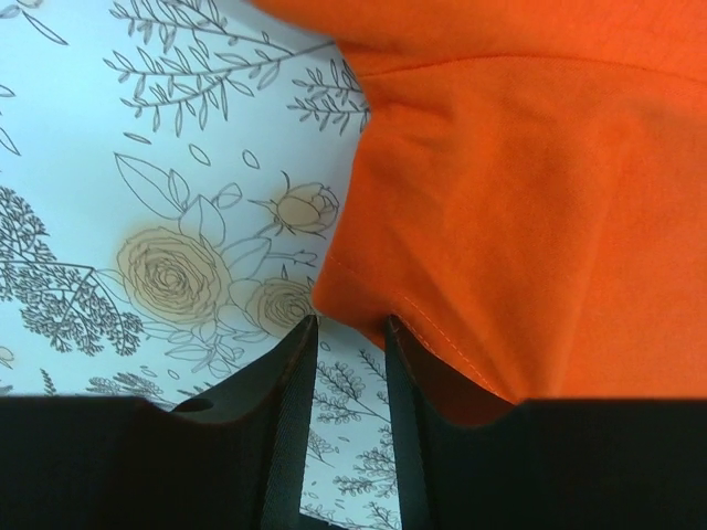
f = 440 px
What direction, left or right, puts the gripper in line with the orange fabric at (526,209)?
right
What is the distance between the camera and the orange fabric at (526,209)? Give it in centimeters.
12.4 centimetres
